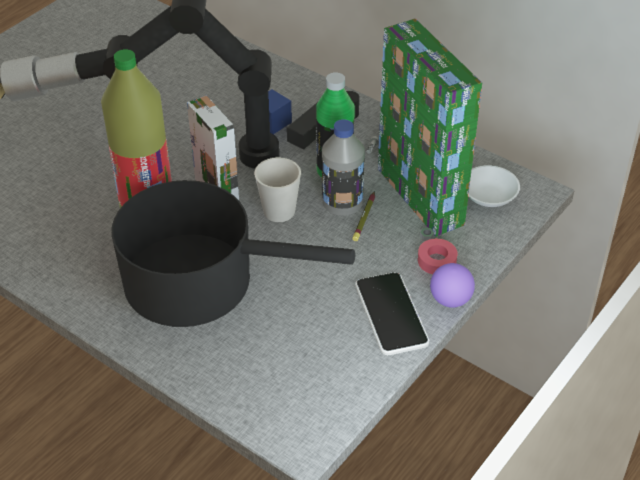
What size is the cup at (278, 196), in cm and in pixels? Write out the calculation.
Actual size ≈ 10.1 cm
Edge pixels: (278, 158), (278, 221)
Size in the image = 221 - 158 = 63 px
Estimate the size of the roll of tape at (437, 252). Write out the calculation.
Actual size ≈ 6.4 cm
Edge pixels: (418, 262), (453, 245)
Size in the image = √((453 - 418)² + (262 - 245)²) = 39 px
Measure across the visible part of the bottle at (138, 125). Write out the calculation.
Actual size ≈ 8.6 cm
Edge pixels: (106, 131), (163, 121)
Size in the image = √((163 - 106)² + (131 - 121)²) = 58 px
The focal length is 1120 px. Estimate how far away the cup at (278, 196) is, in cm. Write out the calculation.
Distance from the camera = focal length · actual size / size in the image = 1120 · 10.1 / 63 = 179.6 cm
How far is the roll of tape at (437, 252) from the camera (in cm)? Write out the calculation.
Distance from the camera = focal length · actual size / size in the image = 1120 · 6.4 / 39 = 183.8 cm
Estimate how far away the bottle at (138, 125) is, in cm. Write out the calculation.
Distance from the camera = focal length · actual size / size in the image = 1120 · 8.6 / 58 = 166.1 cm
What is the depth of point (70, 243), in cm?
177.4
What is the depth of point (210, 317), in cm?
165.0
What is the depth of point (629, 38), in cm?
188.4
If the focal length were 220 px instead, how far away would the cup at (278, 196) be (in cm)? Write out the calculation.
Distance from the camera = focal length · actual size / size in the image = 220 · 10.1 / 63 = 35.3 cm
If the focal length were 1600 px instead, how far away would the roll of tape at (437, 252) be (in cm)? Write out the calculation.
Distance from the camera = focal length · actual size / size in the image = 1600 · 6.4 / 39 = 262.6 cm
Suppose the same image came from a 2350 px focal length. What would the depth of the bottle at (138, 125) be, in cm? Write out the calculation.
Distance from the camera = focal length · actual size / size in the image = 2350 · 8.6 / 58 = 348.4 cm
